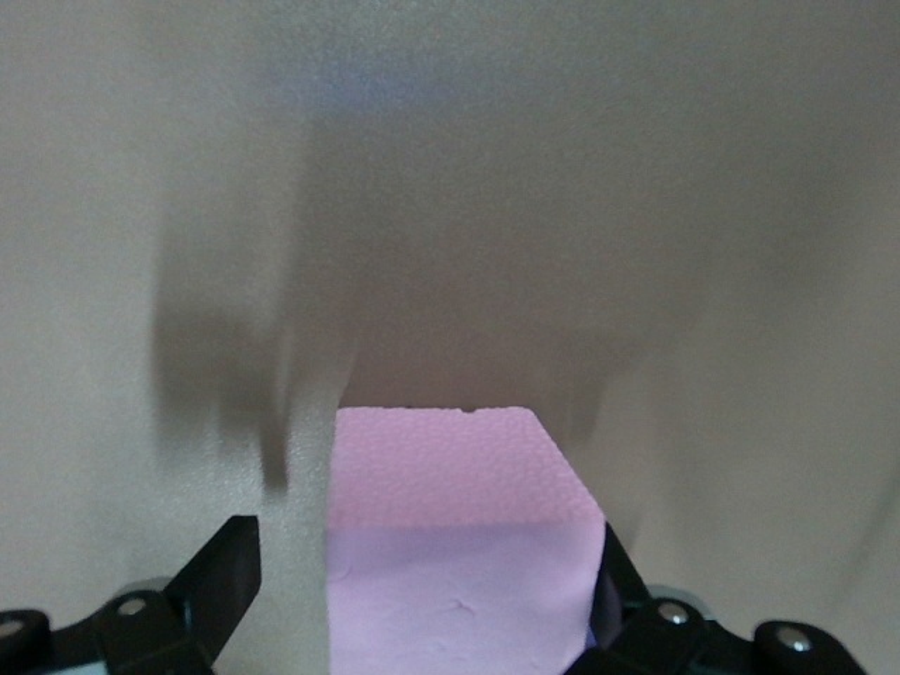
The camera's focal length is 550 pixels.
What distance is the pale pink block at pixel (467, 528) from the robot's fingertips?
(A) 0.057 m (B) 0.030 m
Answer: (A) 0.057 m
